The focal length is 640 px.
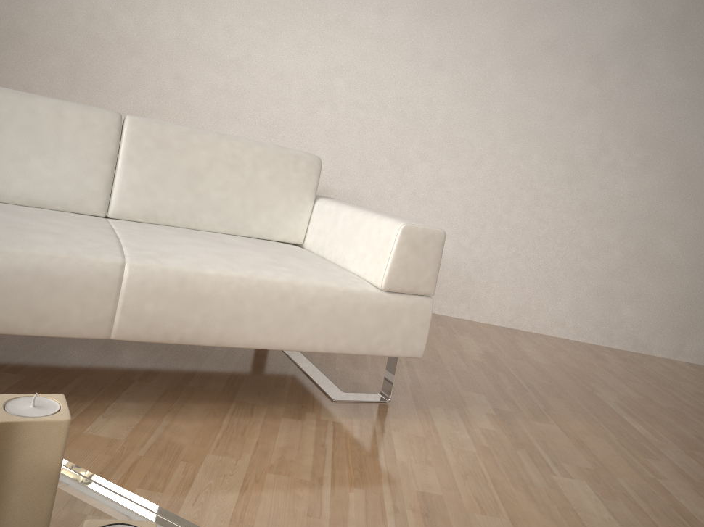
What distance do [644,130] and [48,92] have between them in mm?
3427

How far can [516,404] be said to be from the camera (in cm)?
234

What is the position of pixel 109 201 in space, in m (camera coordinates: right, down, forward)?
(-0.79, -0.20, 2.06)

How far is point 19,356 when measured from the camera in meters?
1.86

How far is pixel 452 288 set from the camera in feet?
12.2

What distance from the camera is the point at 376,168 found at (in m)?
3.60

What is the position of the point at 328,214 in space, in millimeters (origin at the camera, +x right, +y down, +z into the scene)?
(-83, -171, 2236)

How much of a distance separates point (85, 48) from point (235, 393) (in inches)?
99.5

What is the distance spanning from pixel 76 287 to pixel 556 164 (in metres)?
2.87

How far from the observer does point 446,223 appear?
366 cm

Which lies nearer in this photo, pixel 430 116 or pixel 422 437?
pixel 422 437

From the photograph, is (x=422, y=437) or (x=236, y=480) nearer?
(x=236, y=480)

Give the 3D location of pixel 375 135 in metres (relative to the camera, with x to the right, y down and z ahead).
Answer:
(0.14, -0.73, 3.58)

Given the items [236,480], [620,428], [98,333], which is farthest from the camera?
[620,428]

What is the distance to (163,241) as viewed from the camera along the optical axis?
1.77 metres

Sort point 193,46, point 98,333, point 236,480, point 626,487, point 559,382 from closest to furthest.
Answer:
point 236,480 < point 98,333 < point 626,487 < point 559,382 < point 193,46

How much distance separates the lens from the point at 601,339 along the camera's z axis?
148 inches

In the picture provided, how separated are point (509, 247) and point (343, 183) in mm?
1022

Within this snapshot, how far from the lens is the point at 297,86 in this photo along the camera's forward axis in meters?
3.54

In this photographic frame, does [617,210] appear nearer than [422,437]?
No

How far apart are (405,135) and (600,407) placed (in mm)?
1776

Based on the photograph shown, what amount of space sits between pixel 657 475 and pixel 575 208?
1.99 m

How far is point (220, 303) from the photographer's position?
163 centimetres
